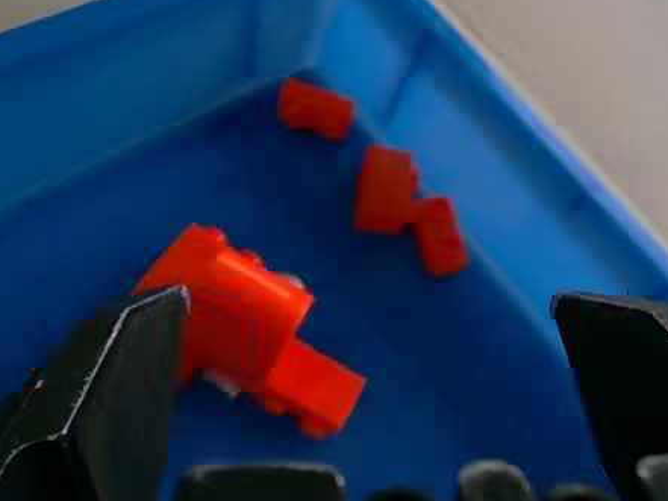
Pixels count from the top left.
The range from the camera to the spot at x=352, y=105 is 0.24 m.
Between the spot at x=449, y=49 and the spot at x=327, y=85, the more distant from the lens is the spot at x=327, y=85.
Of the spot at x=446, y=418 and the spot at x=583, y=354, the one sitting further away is the spot at x=446, y=418.
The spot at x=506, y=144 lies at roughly 0.21 m from the camera.
